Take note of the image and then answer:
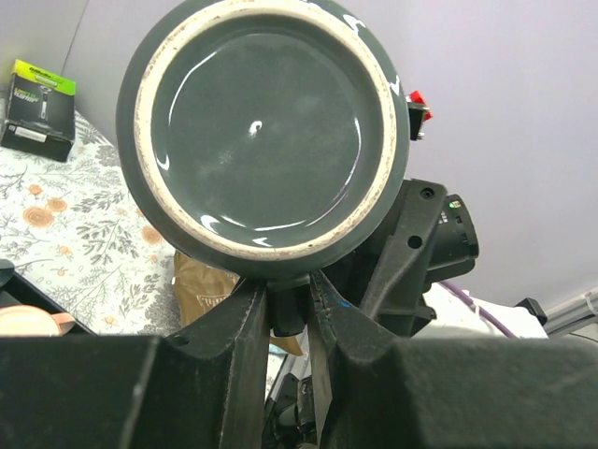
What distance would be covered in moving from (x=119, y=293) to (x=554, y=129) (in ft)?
2.36

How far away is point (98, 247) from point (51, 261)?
0.249 ft

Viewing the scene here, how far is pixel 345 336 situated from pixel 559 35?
24.88 inches

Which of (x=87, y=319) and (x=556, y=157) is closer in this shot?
(x=87, y=319)

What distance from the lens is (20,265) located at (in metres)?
0.50

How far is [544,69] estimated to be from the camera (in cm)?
52.6

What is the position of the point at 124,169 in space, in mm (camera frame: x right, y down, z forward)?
(-46, -16, 100)

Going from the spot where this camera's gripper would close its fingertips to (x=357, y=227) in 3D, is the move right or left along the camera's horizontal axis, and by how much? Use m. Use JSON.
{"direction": "right", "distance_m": 0.020}

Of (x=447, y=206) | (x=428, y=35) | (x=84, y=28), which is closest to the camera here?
(x=447, y=206)

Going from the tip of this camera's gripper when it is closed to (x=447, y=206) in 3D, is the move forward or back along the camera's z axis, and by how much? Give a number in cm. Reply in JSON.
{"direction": "forward", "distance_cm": 13.3}

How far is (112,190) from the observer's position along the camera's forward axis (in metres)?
0.69

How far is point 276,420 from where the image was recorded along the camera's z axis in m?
0.60

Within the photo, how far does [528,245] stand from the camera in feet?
2.11

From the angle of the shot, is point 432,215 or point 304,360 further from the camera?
point 304,360

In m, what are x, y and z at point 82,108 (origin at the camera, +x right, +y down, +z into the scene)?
(-0.457, -0.262, 0.793)

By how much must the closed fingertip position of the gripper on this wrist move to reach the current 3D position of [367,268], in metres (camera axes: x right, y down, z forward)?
(0.049, 0.008, 0.081)

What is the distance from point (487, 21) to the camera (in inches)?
20.49

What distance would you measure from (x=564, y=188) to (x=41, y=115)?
0.88 m

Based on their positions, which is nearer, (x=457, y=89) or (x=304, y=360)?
(x=457, y=89)

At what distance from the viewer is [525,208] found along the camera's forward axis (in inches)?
24.27

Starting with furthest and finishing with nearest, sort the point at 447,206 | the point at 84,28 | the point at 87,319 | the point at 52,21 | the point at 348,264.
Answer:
the point at 84,28 → the point at 52,21 → the point at 87,319 → the point at 447,206 → the point at 348,264

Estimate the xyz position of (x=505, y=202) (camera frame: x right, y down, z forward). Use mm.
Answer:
(365, -43, 622)

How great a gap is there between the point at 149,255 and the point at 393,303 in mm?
546

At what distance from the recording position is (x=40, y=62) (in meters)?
0.71

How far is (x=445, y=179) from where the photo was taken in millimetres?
632

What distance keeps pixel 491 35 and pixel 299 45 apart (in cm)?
56.3

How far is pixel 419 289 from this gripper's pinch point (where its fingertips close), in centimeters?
9.2
